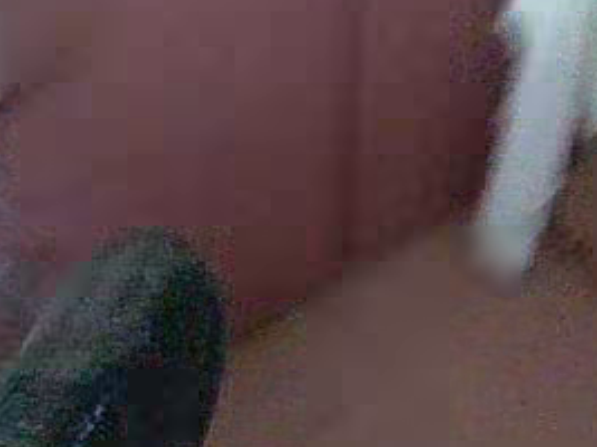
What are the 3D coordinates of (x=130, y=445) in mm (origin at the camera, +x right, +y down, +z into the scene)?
(-13, 18, 76)

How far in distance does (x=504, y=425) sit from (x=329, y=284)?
0.803ft

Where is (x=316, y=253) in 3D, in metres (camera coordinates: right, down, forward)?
(0.020, 0.031, 0.949)

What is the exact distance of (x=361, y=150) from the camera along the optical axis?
0.890m

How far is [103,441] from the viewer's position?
7.1 cm

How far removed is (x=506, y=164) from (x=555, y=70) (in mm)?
119

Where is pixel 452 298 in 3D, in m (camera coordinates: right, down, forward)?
(0.171, 0.083, 1.000)

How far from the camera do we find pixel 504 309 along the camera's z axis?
38.95 inches

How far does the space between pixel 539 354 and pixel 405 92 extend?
1.042ft

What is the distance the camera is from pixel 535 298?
0.997 m

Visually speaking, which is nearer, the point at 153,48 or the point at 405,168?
the point at 153,48

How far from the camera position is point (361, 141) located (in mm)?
880

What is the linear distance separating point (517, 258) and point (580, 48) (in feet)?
0.901

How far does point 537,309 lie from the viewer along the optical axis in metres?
0.988

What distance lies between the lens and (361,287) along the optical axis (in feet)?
3.328

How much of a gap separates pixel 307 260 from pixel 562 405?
0.999 ft

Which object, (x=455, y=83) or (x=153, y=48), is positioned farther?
(x=455, y=83)

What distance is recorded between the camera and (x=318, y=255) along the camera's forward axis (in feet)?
3.133

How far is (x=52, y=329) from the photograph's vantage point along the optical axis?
0.271 ft

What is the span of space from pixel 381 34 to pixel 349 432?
38.9 centimetres
